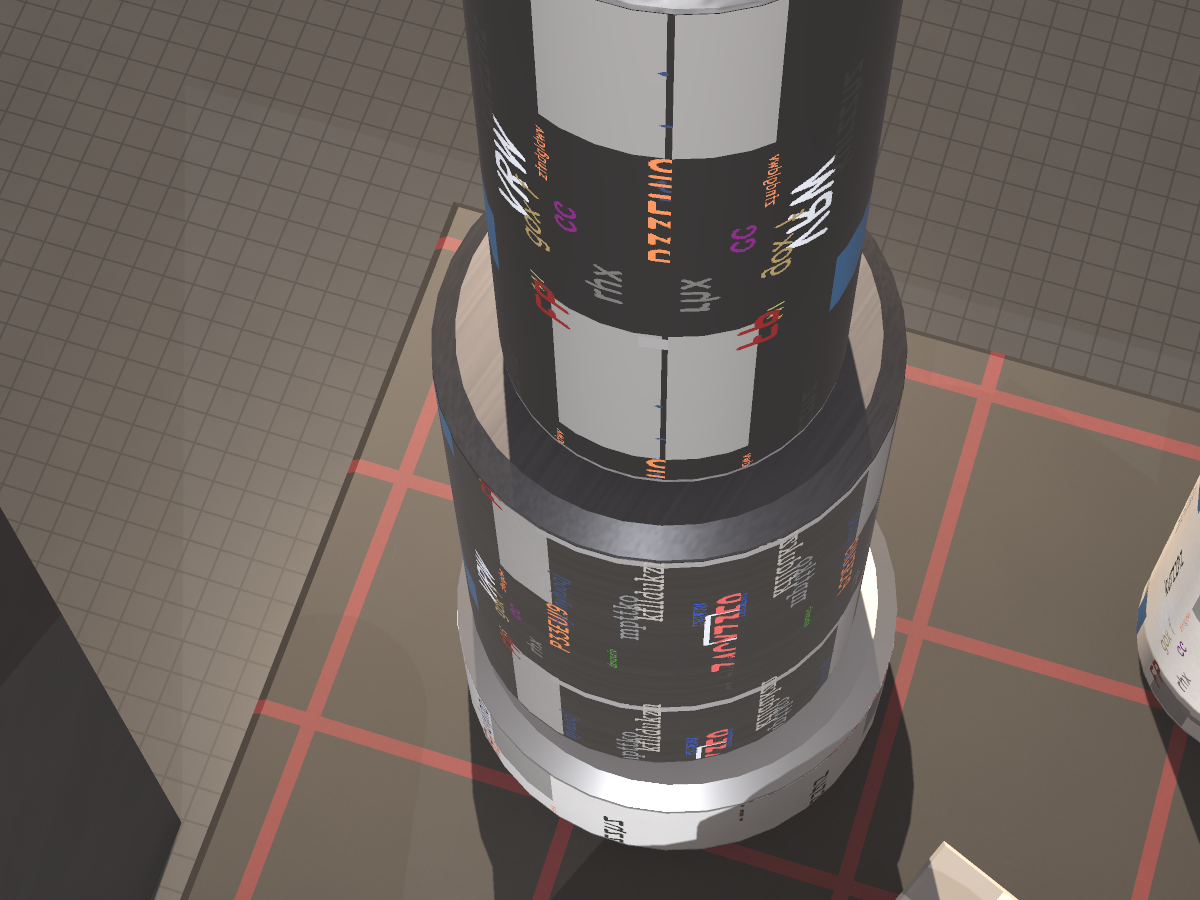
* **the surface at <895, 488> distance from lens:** 55.3 centimeters
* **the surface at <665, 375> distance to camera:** 35.9 centimeters
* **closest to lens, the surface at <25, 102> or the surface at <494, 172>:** The surface at <494, 172>
